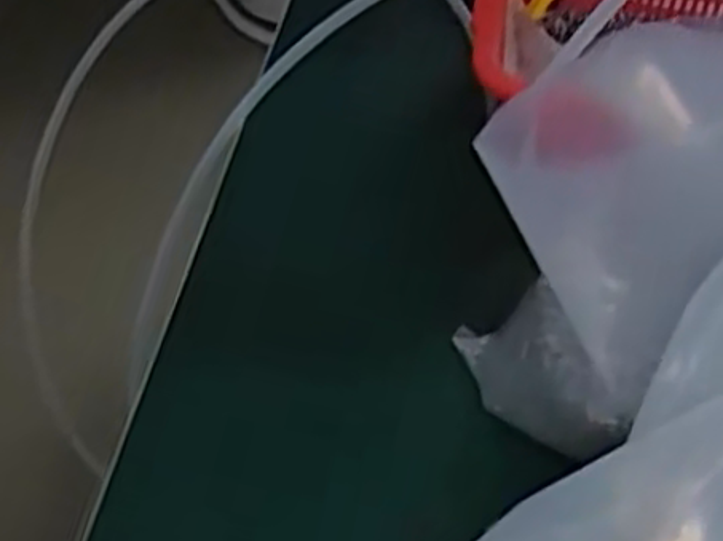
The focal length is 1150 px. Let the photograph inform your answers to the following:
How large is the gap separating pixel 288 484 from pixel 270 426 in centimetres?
4.5

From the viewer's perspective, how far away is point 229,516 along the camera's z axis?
0.844 meters

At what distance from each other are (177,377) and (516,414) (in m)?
0.342

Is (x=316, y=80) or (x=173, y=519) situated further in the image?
(x=173, y=519)

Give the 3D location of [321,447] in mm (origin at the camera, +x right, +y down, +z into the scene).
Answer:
(-28, 126, 815)

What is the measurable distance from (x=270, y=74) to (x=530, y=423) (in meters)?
0.273

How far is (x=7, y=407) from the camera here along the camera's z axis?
151.7cm

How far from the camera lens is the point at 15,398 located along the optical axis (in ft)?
4.944

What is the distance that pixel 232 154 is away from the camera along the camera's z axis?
2.383 feet

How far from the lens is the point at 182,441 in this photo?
0.834 m

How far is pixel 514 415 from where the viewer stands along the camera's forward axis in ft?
1.761

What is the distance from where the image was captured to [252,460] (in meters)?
0.831

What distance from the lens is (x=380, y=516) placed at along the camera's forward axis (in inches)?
32.06

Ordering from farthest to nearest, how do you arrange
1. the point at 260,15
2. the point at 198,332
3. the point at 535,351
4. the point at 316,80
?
1. the point at 260,15
2. the point at 198,332
3. the point at 316,80
4. the point at 535,351

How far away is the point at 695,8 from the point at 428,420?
37.7cm

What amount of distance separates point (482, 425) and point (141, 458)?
0.843ft

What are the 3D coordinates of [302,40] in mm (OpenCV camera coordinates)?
(-35, -136, 682)

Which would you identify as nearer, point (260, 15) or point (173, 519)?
point (173, 519)

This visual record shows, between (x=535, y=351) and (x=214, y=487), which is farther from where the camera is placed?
(x=214, y=487)

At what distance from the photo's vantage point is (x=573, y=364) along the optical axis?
498mm

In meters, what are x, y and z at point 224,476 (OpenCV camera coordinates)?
(-0.100, 0.150, 0.838)

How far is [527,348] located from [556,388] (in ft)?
0.118

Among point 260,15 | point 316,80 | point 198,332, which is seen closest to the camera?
point 316,80
